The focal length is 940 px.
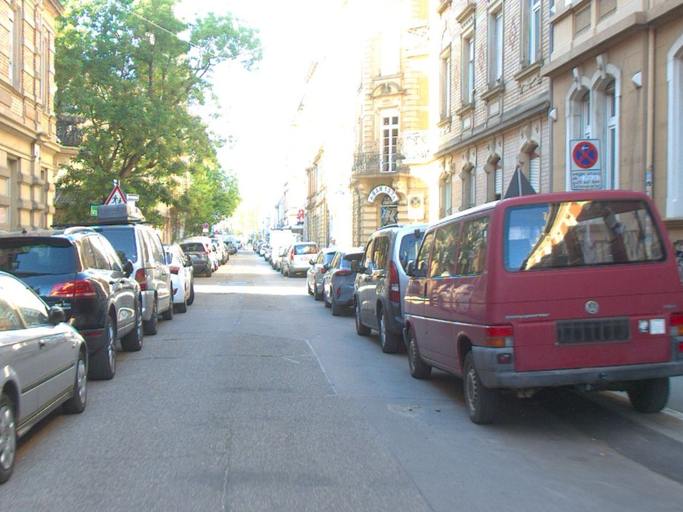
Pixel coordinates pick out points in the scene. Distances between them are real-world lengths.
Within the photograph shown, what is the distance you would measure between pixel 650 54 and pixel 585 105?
3028 millimetres

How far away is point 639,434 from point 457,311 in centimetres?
201

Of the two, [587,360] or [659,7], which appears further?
[659,7]

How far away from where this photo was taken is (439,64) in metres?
29.0

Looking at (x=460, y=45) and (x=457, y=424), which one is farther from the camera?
(x=460, y=45)

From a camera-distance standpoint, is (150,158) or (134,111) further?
(150,158)

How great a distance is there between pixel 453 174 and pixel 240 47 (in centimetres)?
1796

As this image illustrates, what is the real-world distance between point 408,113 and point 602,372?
36970 millimetres

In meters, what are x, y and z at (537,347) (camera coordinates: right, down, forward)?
(1.63, 0.73, 7.93)

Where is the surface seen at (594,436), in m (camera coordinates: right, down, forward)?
(2.14, 1.46, 8.14)

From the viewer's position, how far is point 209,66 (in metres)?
42.1

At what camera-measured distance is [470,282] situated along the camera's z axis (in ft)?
28.5

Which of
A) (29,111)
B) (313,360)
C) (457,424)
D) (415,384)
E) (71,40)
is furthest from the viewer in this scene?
(71,40)

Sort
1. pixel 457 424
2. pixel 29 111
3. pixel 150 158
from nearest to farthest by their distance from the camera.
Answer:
pixel 457 424, pixel 29 111, pixel 150 158

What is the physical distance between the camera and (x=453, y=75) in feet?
89.7

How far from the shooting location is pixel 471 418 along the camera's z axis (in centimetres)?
856

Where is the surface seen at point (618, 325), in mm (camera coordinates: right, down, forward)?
(2296, 551, 7968)

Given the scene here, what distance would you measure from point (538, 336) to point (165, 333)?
9.39 meters

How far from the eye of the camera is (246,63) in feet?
135

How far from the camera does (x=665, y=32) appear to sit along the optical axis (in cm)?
1367

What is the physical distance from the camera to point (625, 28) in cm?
1423

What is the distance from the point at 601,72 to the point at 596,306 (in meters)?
8.61

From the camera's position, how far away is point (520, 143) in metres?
20.7
